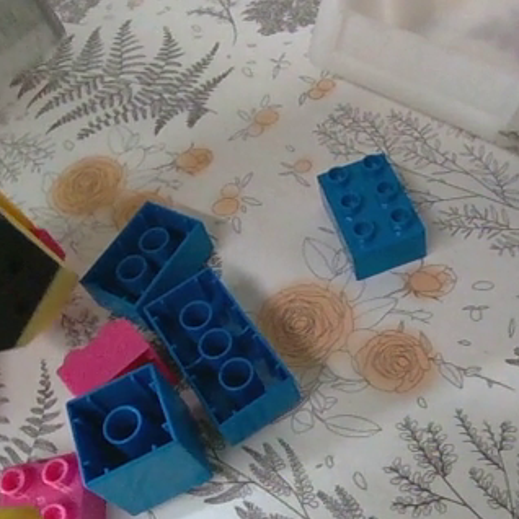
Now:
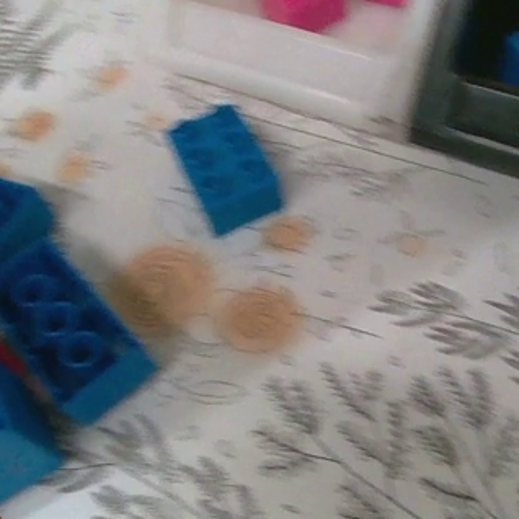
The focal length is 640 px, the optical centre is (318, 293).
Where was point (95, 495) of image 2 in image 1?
[238, 509]
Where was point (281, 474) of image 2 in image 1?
[412, 511]
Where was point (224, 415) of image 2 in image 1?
[360, 448]
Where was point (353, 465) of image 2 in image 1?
[481, 512]
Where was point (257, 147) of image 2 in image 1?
[404, 198]
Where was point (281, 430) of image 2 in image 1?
[413, 469]
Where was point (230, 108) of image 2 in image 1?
[381, 158]
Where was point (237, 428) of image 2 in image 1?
[371, 462]
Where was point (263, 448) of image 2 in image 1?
[396, 484]
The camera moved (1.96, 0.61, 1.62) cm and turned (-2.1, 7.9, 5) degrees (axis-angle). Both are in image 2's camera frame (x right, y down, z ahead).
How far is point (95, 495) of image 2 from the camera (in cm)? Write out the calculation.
In image 1: (238, 509)
Lens distortion: small
Without the rotation = (238, 509) rotated by (2.1, -7.9, -5) degrees = (166, 498)
Disparity in x = 166 - 95 = 71 px
Pixels from centre = 166 - 318 = -152 px
Depth = (focal length * move right - pixels from centre * move ahead) / disparity = (640 * 1.96 - (-152) * 1.62) / 71 = (1254.4 - (-246.24)) / 71 = 1500.64 / 71 = 21.1 cm
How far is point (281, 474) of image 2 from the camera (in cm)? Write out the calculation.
In image 1: (412, 511)
Lens distortion: small
Without the rotation = (412, 511) rotated by (2.1, -7.9, -5) degrees = (340, 478)
Disparity in x = 340 - 281 = 59 px
Pixels from centre = 340 - 318 = 22 px
Depth = (focal length * move right - pixels from centre * move ahead) / disparity = (640 * 1.96 - 22 * 1.62) / 59 = (1254.4 - 35.64) / 59 = 1218.76 / 59 = 20.7 cm
